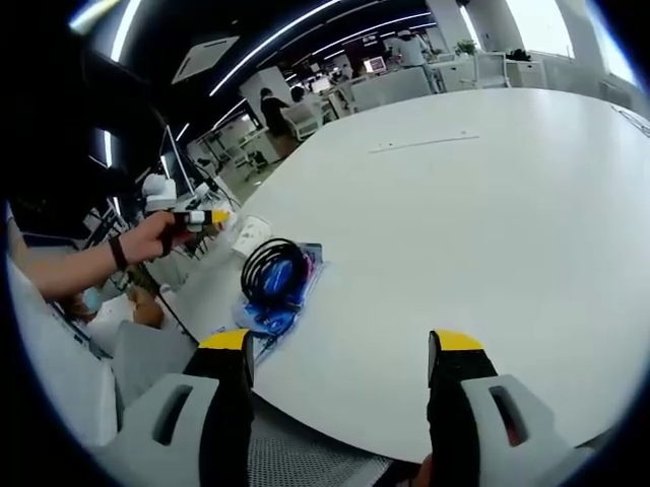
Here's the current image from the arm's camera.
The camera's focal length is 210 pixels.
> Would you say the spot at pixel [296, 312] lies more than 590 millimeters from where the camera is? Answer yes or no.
no
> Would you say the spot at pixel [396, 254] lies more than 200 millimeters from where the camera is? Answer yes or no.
yes
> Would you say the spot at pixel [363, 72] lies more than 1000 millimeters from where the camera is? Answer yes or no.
yes
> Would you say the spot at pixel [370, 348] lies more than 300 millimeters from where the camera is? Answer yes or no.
no
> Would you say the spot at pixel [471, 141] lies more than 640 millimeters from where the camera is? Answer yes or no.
no
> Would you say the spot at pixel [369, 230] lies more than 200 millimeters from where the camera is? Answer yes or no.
yes
